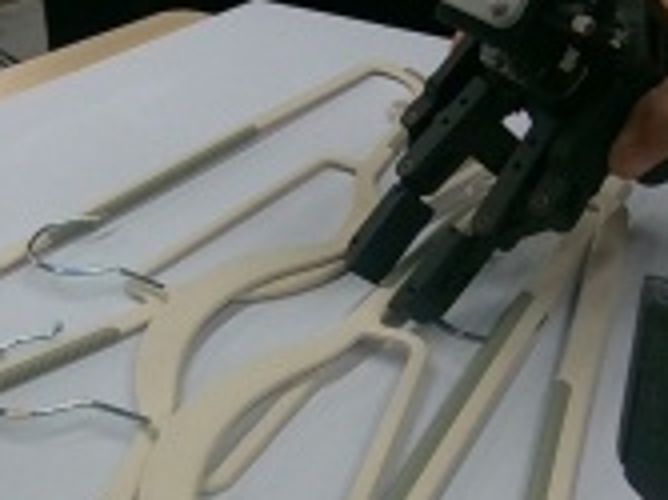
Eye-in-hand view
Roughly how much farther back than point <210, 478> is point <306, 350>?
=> 2.3 inches.
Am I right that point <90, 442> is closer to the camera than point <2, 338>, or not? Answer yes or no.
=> Yes.
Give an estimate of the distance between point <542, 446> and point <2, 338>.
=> 8.0 inches.
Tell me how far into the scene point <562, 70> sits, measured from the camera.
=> 12.3 inches.
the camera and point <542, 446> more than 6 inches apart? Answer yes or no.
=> Yes.
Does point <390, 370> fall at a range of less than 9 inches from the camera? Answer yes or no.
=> No.
